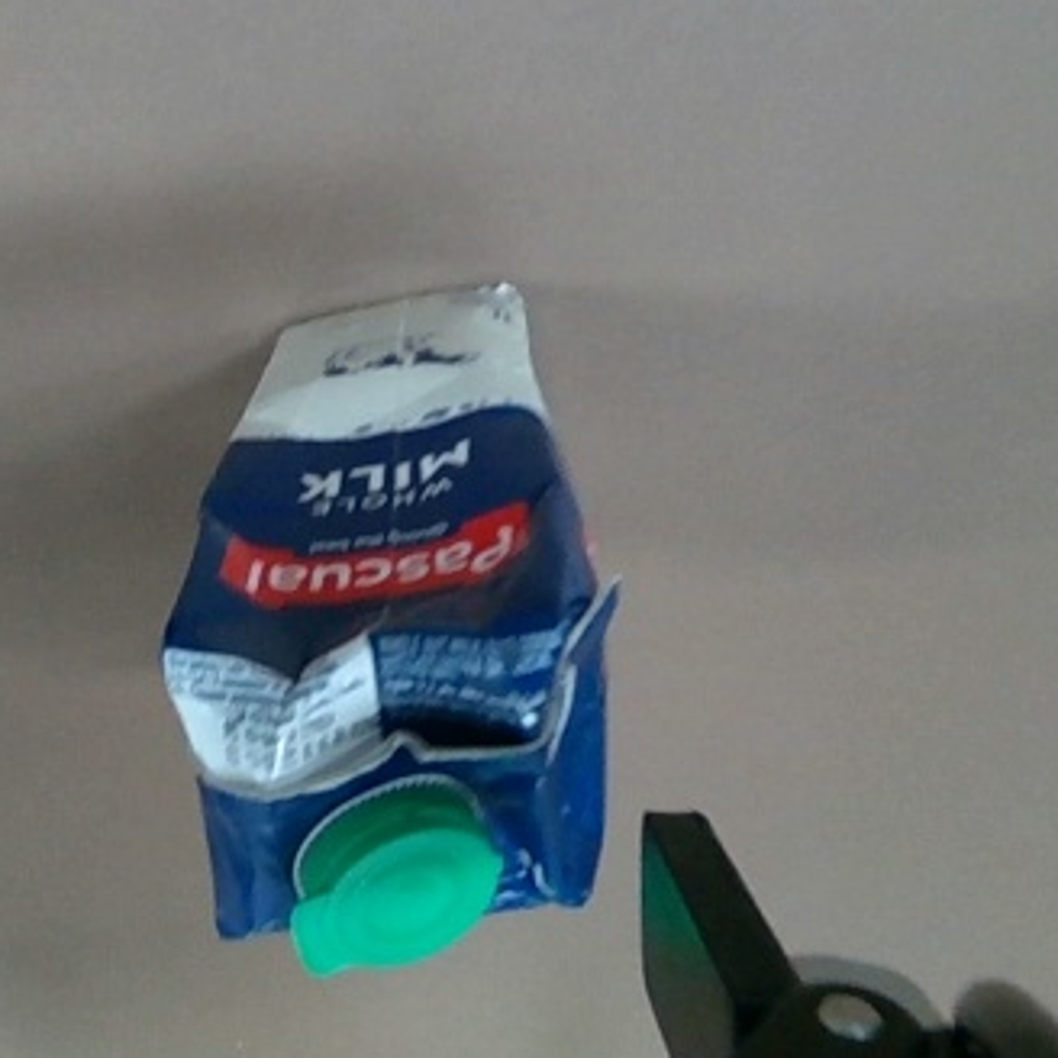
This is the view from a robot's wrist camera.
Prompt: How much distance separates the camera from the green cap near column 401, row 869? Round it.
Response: Looking through the camera, the green cap near column 401, row 869 is about 19 cm away.

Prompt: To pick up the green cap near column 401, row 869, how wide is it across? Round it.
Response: The real width of the green cap near column 401, row 869 is roughly 3 cm.

